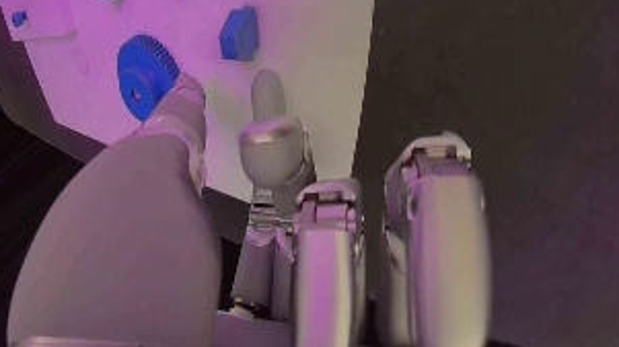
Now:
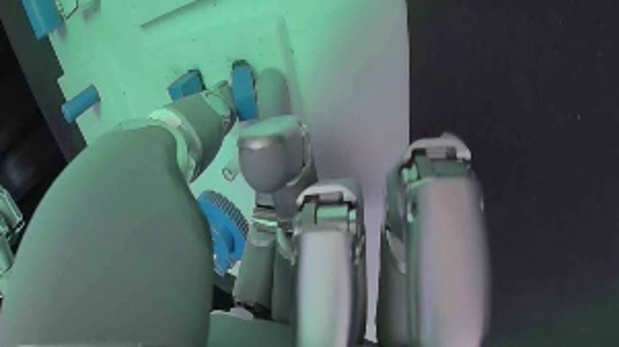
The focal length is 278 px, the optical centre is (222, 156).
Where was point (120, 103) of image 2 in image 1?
out of view
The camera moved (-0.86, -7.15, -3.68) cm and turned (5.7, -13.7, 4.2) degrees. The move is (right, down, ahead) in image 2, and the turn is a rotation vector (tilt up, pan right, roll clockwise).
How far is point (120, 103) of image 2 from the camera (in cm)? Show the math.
Same point in image 1: out of view, so can't triangulate
Depth by eye: about 25.2 cm
